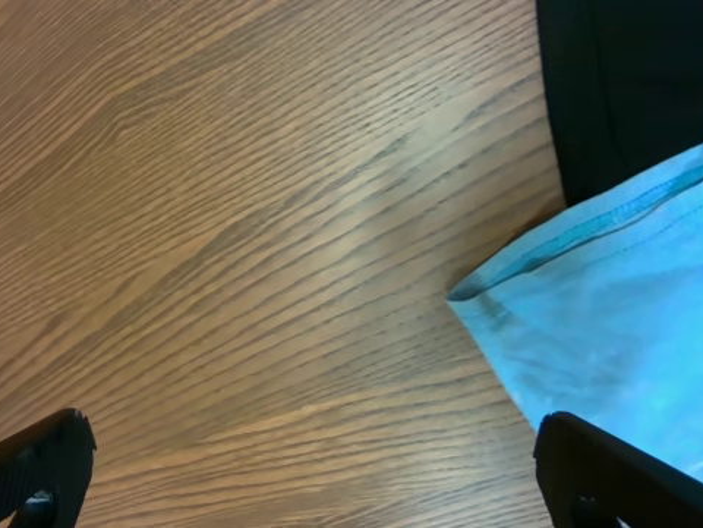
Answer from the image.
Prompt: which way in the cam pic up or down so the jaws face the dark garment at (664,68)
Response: up

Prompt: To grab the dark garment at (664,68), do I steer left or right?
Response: right

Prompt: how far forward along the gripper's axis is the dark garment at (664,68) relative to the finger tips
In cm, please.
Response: 14.6 cm

